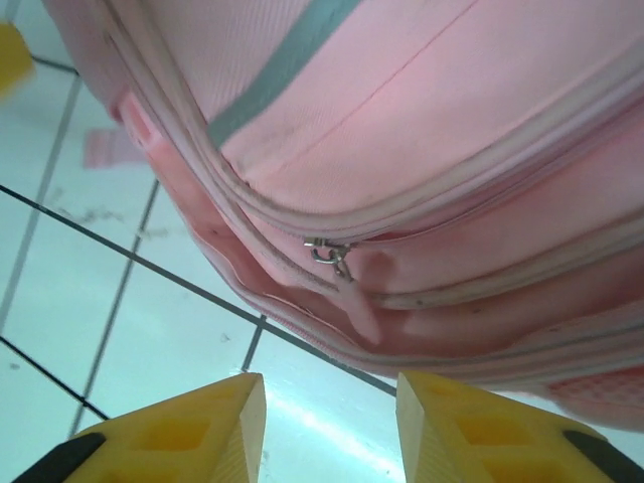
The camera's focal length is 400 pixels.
the spot at pixel (554, 189) distance from viewpoint (cm): 9.2
depth to the spot at pixel (193, 121) (cm): 13.2
the spot at pixel (432, 297) ↔ the spot at pixel (573, 346) distance (cm): 3.7
the spot at pixel (68, 275) z distance from camera (cm): 26.6
